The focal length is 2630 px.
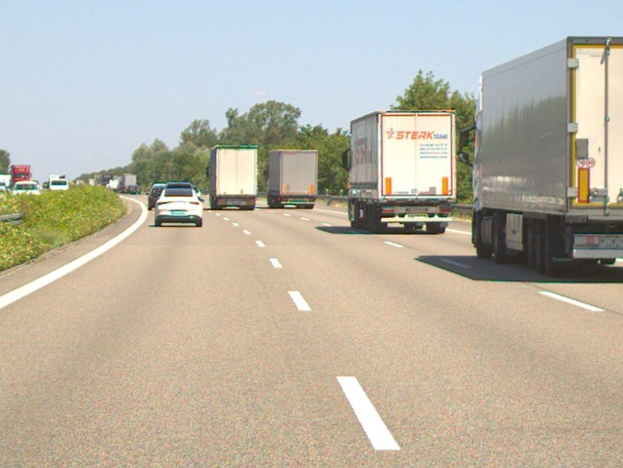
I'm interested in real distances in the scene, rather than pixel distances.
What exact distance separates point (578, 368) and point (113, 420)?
237 inches

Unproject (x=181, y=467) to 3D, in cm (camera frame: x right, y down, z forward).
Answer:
(-71, 126, 1425)

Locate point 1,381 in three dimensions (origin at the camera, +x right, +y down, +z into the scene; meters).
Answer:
(-2.39, 1.13, 20.34)

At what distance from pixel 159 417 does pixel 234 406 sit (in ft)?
3.05

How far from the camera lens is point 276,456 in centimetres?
1479

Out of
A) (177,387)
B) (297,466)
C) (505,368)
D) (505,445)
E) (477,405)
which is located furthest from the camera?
(505,368)

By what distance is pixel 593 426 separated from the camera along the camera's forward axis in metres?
16.9

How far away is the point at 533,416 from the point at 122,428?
2.86m

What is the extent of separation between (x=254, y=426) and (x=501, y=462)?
98.4 inches

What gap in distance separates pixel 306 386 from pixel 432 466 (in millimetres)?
5537

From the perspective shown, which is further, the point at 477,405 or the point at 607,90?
the point at 607,90

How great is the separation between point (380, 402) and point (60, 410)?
2313 millimetres

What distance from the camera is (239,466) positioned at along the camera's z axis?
560 inches

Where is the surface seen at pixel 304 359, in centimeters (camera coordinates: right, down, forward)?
(-6, 108, 2285)

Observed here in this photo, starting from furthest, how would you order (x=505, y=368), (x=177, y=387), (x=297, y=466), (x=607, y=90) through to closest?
1. (x=607, y=90)
2. (x=505, y=368)
3. (x=177, y=387)
4. (x=297, y=466)

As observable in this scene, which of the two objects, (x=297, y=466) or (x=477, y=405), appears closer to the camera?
(x=297, y=466)

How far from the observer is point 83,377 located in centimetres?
2038

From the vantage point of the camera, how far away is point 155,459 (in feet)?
48.0

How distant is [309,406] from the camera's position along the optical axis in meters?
18.1

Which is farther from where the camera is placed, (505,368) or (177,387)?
(505,368)

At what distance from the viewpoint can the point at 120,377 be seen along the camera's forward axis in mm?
20433

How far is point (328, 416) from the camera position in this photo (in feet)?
57.1

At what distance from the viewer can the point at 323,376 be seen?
2074cm
